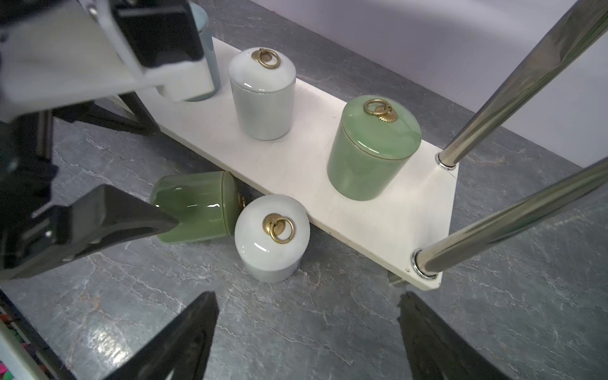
- Quick one: in the hand's frame, is the olive green tea canister at <378, 136> up or down from the tool line, and how far?
a. down: 0.038 m b. up: 0.038 m
- b
- Where do I need to move, side to side and up and down, to be pointing at the white glossy ceramic canister at <262, 72>?
a. right: 0.047 m, then down: 0.087 m b. left: 0.047 m, then up: 0.087 m c. left: 0.047 m, then down: 0.087 m d. right: 0.047 m, then up: 0.087 m
- b
- How far does the hand have to reach forward to get level with the white tea canister at <273, 227>?
a. 0.208 m b. 0.100 m
- b
